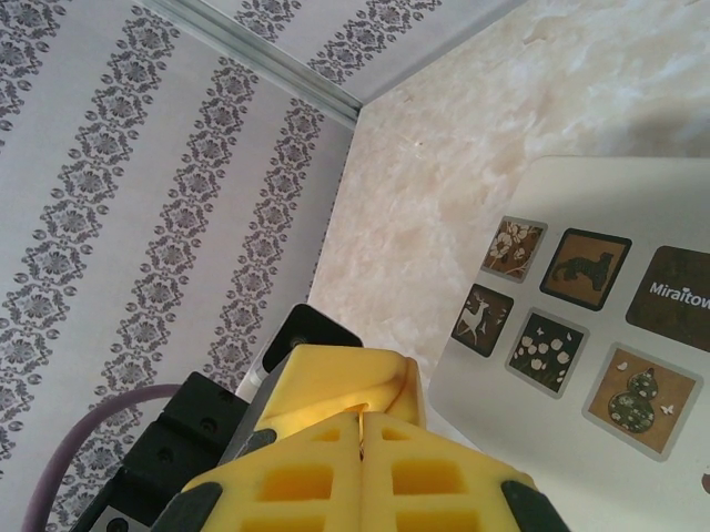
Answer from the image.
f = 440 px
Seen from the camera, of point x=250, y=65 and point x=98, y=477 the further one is point x=250, y=65.
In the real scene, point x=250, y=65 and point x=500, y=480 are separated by 792 mm, point to point.
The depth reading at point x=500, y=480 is 64 mm.
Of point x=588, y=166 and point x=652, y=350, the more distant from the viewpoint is point x=588, y=166.
